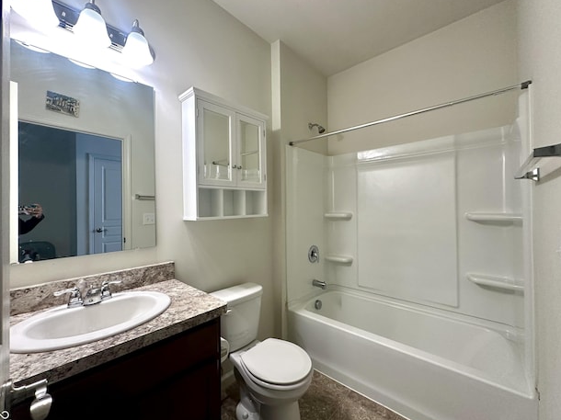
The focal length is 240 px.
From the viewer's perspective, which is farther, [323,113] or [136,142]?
[323,113]

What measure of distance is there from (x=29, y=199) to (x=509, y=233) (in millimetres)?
2653

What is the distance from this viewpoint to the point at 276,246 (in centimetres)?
203

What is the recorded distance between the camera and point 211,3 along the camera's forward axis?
1.64m

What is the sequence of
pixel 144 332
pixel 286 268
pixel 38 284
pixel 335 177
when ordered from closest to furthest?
pixel 144 332
pixel 38 284
pixel 286 268
pixel 335 177

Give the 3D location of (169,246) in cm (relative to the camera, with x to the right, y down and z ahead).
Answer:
(-65, 22, 140)

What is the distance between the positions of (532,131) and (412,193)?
883 millimetres

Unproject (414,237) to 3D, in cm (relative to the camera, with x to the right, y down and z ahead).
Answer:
(111, 23, 200)

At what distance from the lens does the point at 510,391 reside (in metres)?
1.16

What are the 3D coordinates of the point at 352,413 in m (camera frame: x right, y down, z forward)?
(0.43, 1.23, 1.46)

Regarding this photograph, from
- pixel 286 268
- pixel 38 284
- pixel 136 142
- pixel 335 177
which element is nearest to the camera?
pixel 38 284

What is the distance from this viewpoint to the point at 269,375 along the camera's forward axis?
1173 mm

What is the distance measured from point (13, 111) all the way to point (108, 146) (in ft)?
1.08

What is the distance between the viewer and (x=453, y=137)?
179 cm

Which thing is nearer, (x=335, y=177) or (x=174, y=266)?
(x=174, y=266)

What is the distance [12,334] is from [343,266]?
2.21m

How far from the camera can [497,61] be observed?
171 centimetres

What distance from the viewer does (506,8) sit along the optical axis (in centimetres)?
165

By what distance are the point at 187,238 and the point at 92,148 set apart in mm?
673

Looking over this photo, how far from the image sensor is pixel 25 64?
0.97 meters

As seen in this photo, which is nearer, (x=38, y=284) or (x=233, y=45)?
(x=38, y=284)

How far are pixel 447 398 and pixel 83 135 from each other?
2.28 m

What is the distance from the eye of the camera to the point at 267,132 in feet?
6.51
